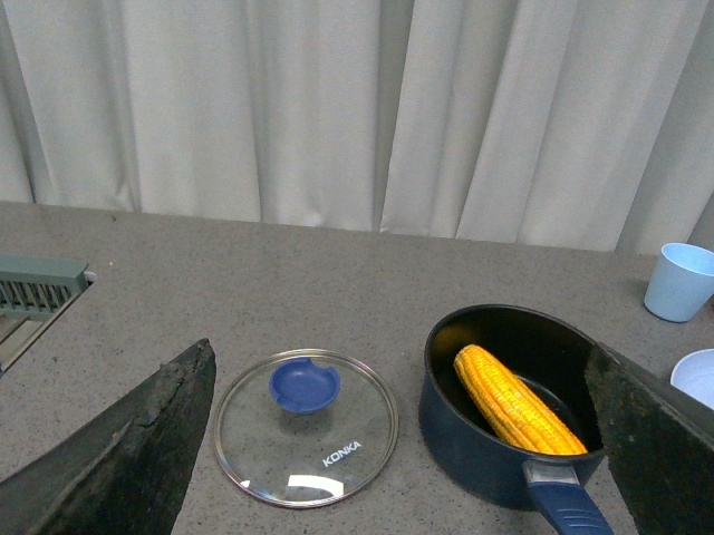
Shift needed to aim at the lid @ (320, 457), excluding any forward motion? I need it in m. Roughly is fine. Digits only. Positive means left and down.
[0.04, 0.26]
In the gripper's camera frame: up or down to point at the cob @ (521, 420)?
down
For alignment with the cob @ (521, 420), is a left correction of the hand required?
nope
Would the hand remain short of the lid @ (320, 457) following a 0.4 m forward move along its axis?
nope
